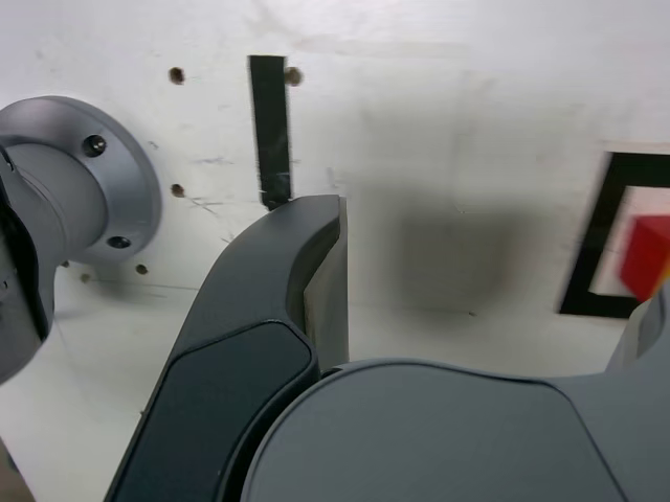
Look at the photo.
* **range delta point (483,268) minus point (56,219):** 4.1 centimeters
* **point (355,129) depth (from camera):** 22.6 centimeters
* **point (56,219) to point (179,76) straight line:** 10.1 centimeters
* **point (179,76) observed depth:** 22.4 centimeters
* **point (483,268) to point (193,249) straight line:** 19.0 centimeters
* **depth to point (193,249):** 27.7 centimeters
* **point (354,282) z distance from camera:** 27.2 centimeters
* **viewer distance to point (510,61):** 20.0 centimeters
